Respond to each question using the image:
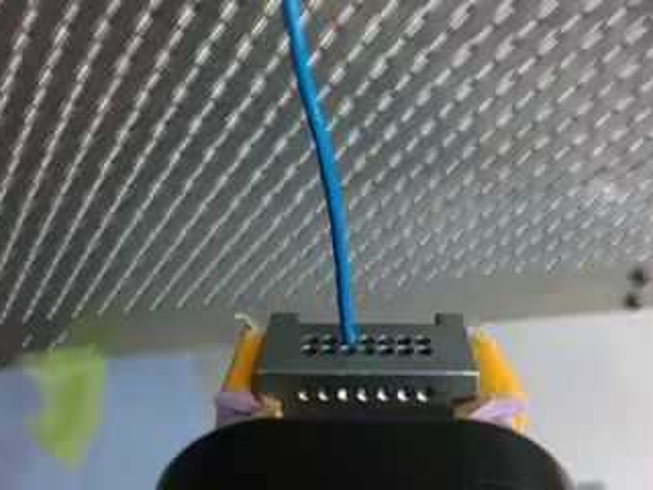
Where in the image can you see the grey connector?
(364, 368)

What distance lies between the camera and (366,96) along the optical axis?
0.310 m

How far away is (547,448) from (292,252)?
596mm

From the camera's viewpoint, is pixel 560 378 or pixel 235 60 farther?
pixel 560 378

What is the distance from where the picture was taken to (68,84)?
31.1 centimetres

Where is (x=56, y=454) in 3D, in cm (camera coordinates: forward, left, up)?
(63.1, 27.2, -21.1)

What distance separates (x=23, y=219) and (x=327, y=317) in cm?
20.9

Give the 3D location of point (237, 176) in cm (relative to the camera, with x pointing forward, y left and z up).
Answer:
(35.3, 5.0, 3.9)

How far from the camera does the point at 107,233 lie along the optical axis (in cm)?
39.3

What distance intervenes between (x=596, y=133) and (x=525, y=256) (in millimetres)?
102

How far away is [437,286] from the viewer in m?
0.427

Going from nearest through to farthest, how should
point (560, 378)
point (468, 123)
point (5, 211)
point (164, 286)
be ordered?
point (468, 123), point (5, 211), point (164, 286), point (560, 378)

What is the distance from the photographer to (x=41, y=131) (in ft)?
1.095

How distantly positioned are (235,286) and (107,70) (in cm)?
17.5

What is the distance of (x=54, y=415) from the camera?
0.582m

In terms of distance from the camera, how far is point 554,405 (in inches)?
33.32

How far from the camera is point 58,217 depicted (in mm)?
383

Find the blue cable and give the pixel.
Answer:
[329,192]

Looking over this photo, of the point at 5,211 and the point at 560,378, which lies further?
the point at 560,378
